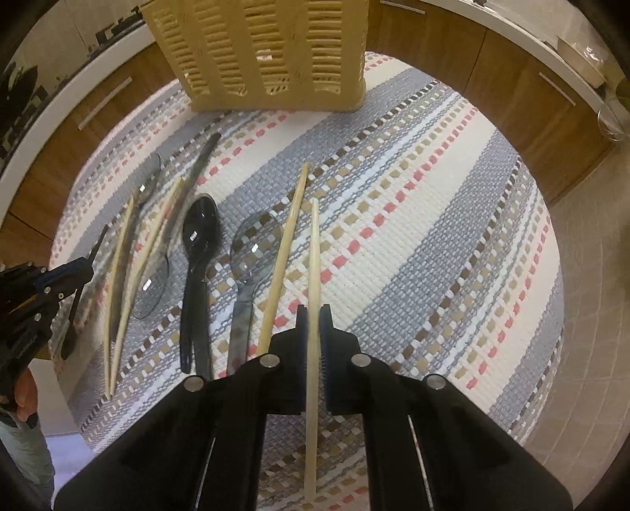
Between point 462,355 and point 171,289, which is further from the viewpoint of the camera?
point 171,289

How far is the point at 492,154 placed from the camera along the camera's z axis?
17.1 centimetres

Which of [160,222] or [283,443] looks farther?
[160,222]

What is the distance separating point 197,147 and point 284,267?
147mm

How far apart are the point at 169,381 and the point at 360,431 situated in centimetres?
13.3

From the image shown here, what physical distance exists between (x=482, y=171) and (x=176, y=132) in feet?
0.99

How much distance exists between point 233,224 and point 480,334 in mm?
189

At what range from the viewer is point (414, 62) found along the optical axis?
54.5 centimetres

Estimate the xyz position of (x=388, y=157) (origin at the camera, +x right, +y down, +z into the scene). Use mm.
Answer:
(58, -77, 173)

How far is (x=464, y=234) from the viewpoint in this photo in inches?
5.95

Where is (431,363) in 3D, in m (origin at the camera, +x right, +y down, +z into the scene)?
(0.073, 0.067, 0.128)

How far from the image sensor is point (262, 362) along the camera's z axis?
0.07 m

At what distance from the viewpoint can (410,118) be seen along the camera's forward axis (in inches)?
7.32

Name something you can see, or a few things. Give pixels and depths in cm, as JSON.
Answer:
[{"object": "pale chopstick", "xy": [314, 244], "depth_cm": 15.4}]

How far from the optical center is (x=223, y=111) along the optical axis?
0.21m

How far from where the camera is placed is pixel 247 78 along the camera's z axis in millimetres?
164

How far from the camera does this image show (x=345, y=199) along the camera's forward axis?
0.16 meters
